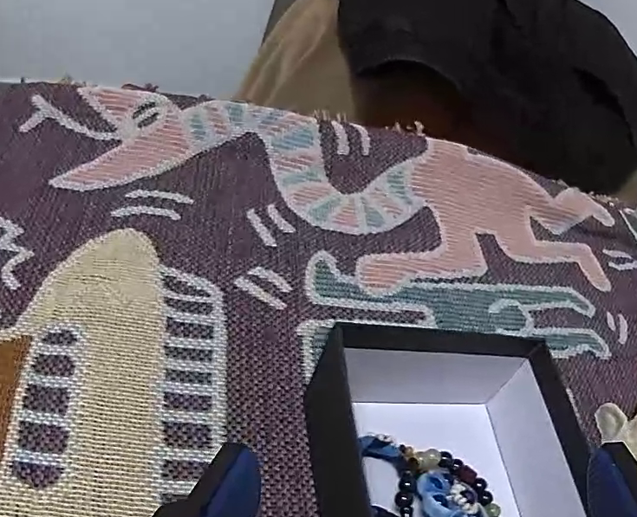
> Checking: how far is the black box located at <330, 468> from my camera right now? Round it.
0.20 metres
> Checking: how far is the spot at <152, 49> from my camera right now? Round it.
1.54 metres
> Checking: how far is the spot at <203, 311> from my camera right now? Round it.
0.27 metres
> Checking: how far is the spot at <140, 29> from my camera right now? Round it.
1.48 metres
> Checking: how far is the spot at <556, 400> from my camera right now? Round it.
0.22 metres
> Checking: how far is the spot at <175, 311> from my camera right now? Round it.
0.27 metres
